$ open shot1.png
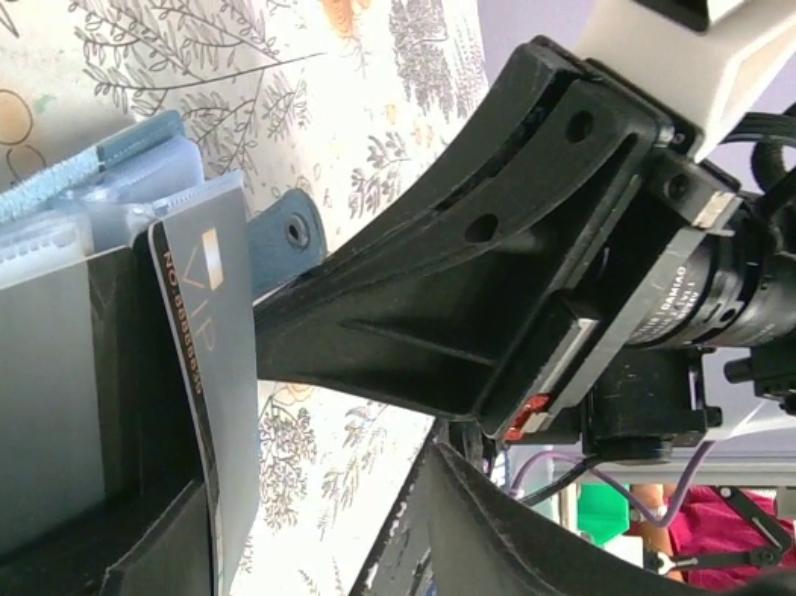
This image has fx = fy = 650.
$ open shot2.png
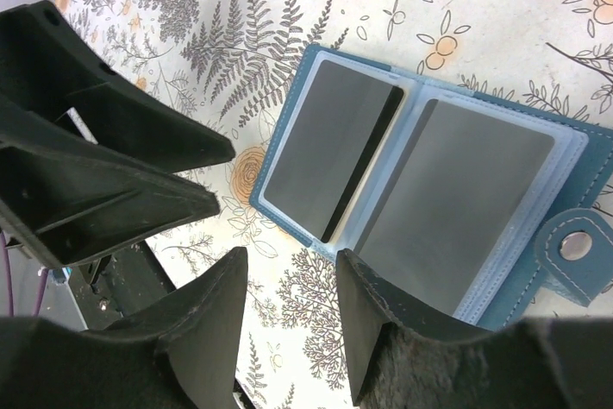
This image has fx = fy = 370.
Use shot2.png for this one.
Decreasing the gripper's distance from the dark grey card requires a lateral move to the right.
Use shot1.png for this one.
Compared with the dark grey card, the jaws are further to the right in the image.
